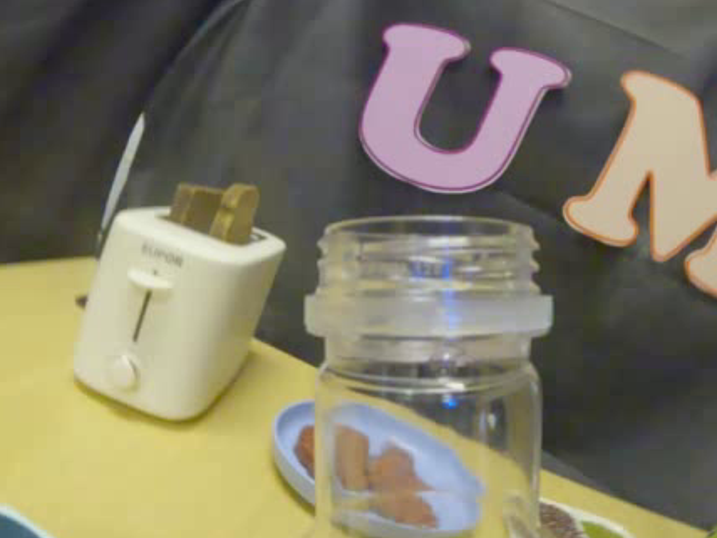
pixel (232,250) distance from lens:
0.461 m.
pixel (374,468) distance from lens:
0.084 m.
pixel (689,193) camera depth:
0.724 m.
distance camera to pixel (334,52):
0.914 m.
